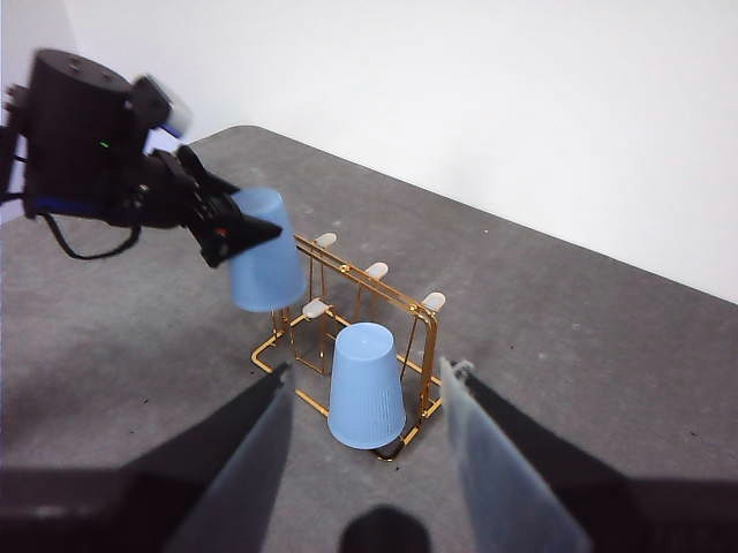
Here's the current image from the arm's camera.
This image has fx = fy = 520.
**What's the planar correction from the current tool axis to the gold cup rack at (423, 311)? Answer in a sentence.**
The sideways and vertical offset from the gripper's axis to the gold cup rack at (423, 311) is 0.045 meters right and 0.141 meters down.

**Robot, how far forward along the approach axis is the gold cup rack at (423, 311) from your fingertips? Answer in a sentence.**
Measured along the approach axis, the fingertips are short of the gold cup rack at (423, 311) by 0.335 meters.

